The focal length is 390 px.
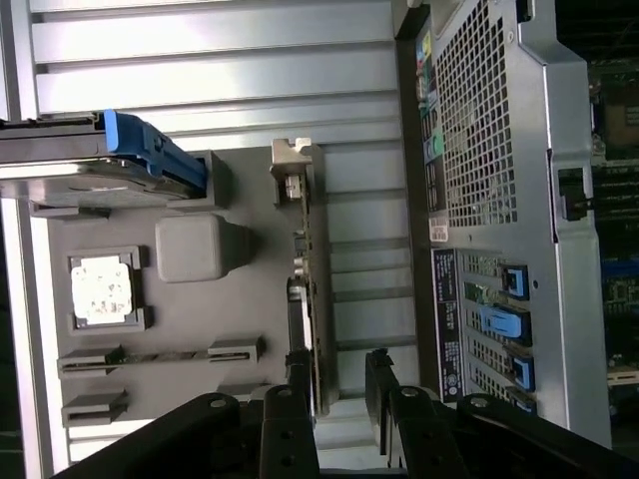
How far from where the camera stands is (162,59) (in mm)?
311

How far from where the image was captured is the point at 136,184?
194 mm

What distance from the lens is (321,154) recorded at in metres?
0.31

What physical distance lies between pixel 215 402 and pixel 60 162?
122mm

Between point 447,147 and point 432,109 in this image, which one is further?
point 432,109

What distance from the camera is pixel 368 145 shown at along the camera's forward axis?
31.3cm

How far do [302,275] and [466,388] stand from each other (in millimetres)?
161

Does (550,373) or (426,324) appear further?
(426,324)

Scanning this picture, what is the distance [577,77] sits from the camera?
0.15 meters

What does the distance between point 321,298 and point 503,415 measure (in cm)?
22.0

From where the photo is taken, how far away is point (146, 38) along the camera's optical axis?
31.1 centimetres

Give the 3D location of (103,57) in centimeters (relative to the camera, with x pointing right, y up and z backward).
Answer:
(-17.2, 15.0, -31.1)

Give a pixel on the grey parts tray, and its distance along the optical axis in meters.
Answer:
(249,299), 0.309 meters

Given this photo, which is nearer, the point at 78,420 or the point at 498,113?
the point at 498,113

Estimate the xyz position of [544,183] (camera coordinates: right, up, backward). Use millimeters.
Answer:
(88, 24, -151)

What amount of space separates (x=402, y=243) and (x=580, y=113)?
0.18m

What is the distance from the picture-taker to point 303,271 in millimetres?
244

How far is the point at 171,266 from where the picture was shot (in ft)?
0.55
